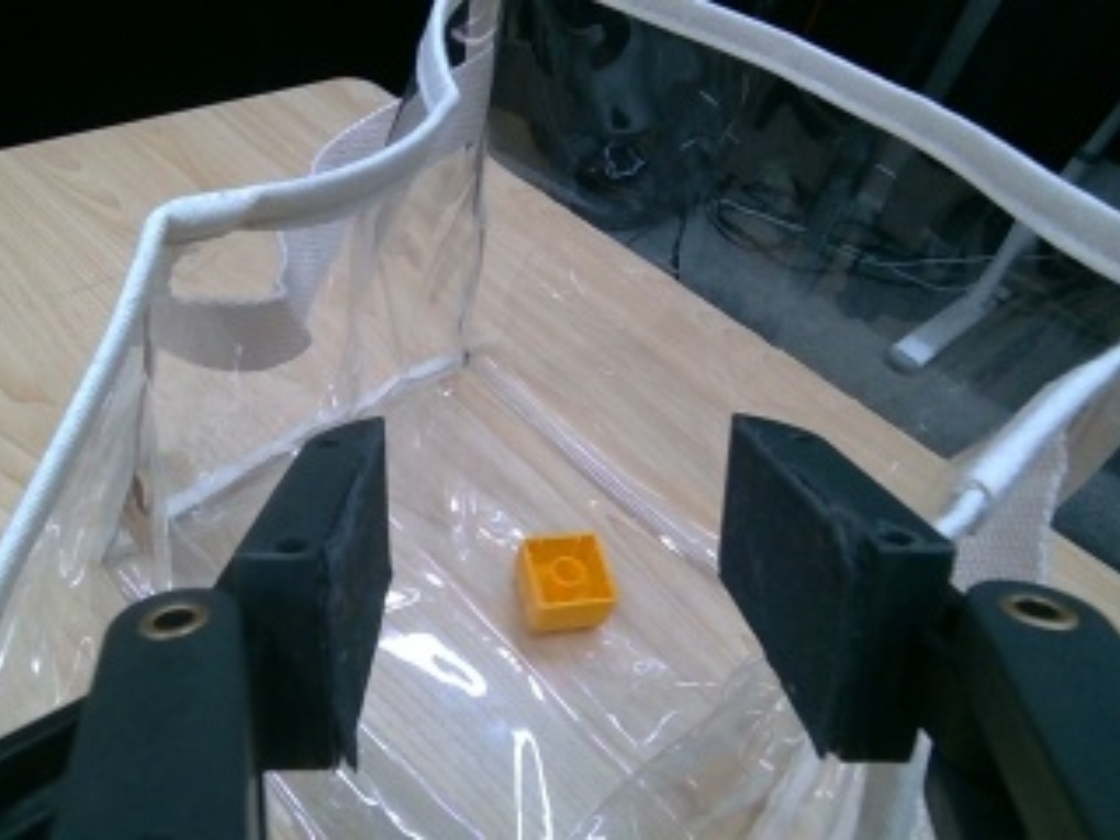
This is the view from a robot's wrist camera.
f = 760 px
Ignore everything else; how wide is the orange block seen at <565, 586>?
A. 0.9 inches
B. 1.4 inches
B
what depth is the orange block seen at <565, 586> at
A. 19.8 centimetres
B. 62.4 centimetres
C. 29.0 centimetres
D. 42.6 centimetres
C
